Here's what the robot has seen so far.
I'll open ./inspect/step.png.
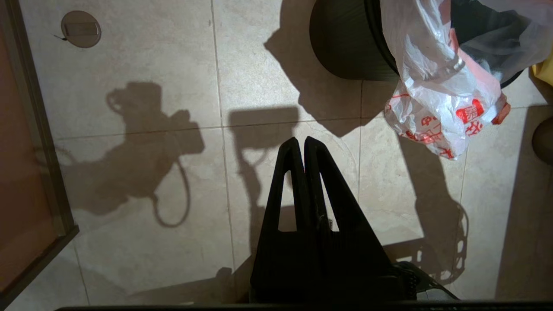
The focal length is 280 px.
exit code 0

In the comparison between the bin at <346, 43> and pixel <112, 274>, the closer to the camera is the bin at <346, 43>.
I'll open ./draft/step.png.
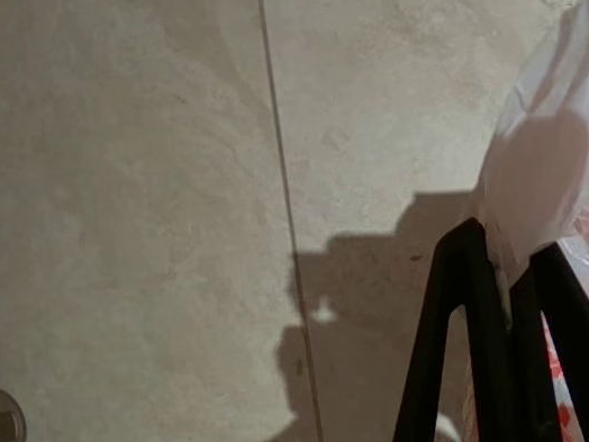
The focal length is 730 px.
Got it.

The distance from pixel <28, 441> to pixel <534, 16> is 42.8 cm.
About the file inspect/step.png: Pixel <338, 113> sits 61.5 cm from the camera.
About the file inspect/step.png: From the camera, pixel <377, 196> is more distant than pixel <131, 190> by 13.0 cm.
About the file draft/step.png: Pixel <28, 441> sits 50.5 cm from the camera.
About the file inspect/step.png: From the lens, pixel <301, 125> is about 60.2 cm away.
